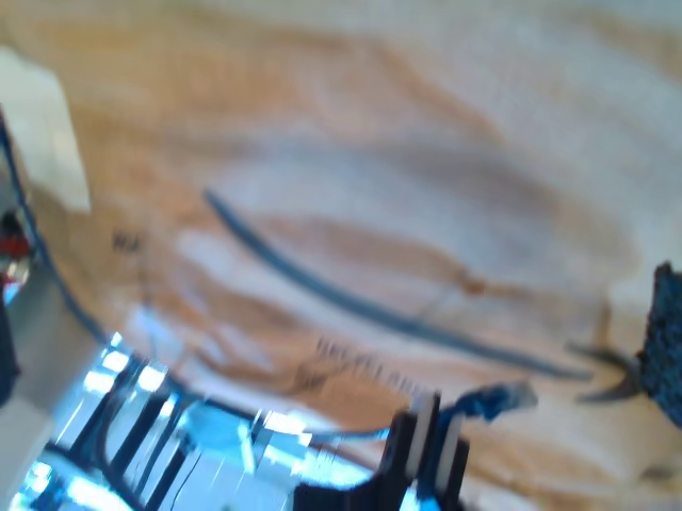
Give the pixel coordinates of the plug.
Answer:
[502,399]

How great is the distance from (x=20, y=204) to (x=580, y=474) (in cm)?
43.4

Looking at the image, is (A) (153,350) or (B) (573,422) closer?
(B) (573,422)

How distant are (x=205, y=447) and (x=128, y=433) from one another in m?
0.325

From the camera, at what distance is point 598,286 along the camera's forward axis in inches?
12.13

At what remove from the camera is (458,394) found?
43.9cm

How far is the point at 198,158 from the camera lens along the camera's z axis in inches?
13.51

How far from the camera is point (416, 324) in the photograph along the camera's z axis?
0.395 m

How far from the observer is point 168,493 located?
219.4 cm

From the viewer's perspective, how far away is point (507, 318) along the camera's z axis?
355 mm

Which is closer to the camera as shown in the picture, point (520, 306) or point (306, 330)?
point (520, 306)

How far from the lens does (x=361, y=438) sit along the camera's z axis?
1.794ft

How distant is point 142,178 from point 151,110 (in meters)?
0.064

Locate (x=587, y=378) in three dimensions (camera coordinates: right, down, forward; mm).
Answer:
(140, 67, 368)

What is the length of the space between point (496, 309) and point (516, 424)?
0.121m

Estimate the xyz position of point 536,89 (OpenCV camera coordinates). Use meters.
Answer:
(0.071, -0.061, 0.234)

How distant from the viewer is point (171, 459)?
220.6cm

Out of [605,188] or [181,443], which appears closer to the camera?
[605,188]
